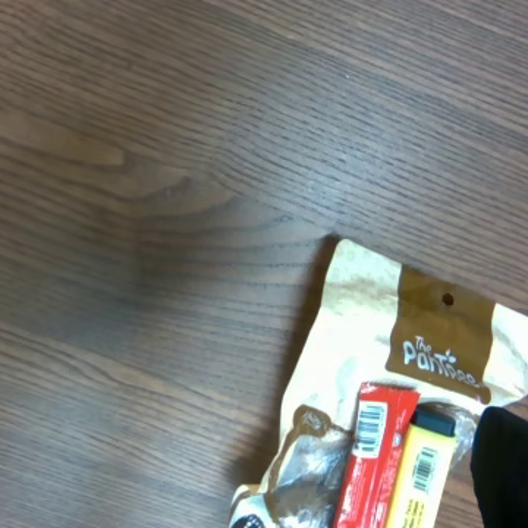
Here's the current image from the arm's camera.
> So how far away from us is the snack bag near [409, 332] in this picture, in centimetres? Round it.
26
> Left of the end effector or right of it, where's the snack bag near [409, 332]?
right
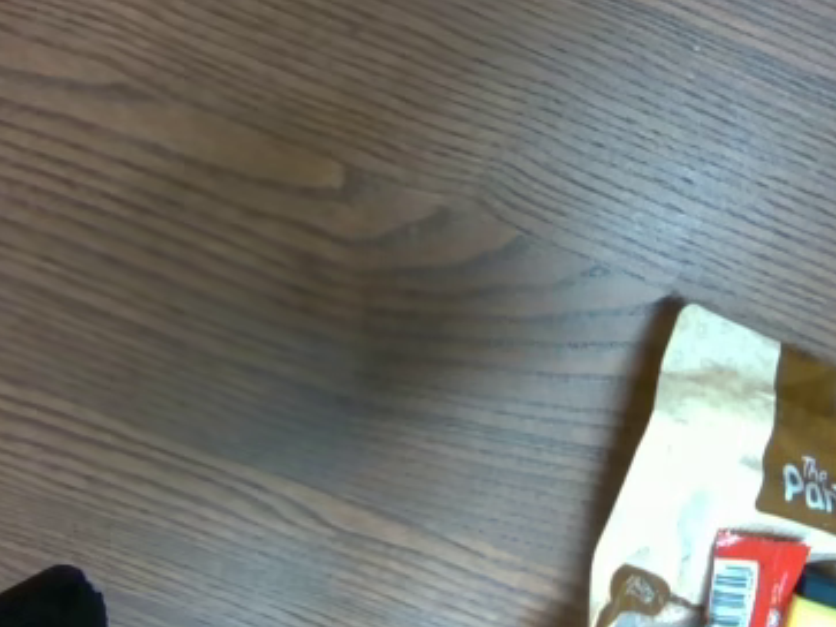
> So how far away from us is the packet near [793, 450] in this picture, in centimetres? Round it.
26
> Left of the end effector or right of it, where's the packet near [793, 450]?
right
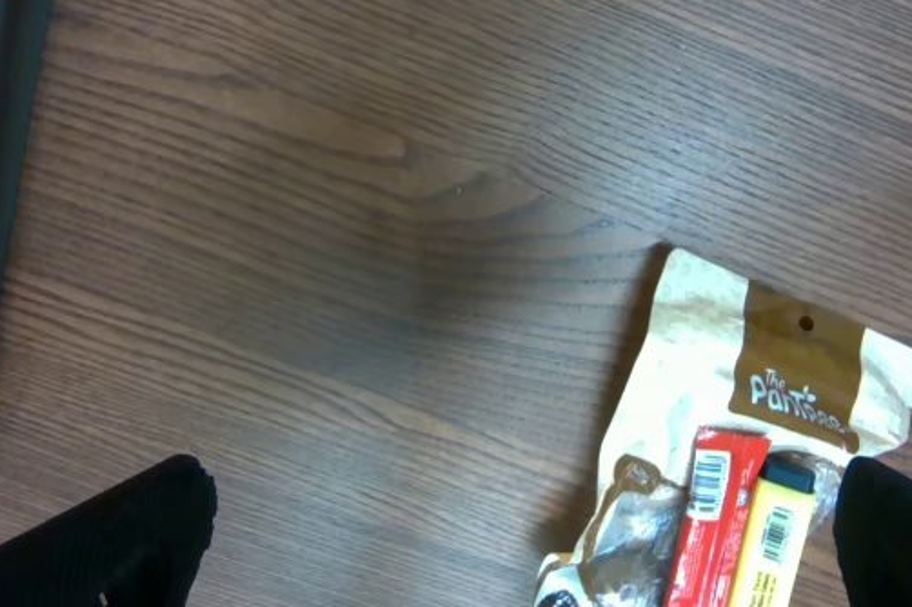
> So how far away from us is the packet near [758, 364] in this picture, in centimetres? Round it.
26
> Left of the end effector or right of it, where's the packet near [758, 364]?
right
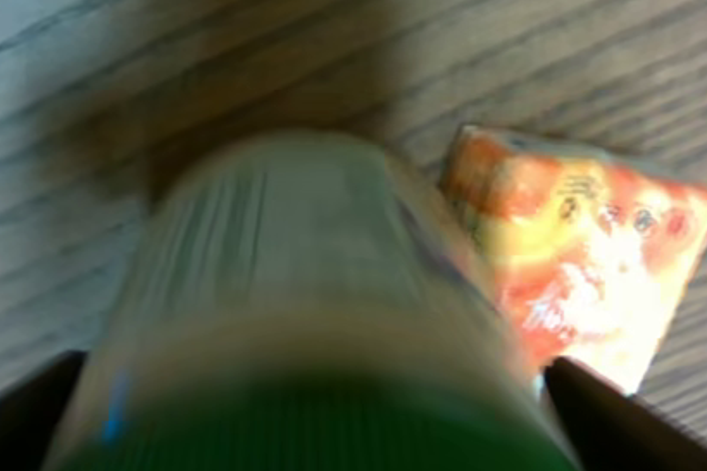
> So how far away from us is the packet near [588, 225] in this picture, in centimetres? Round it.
11
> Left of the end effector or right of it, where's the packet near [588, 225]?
right
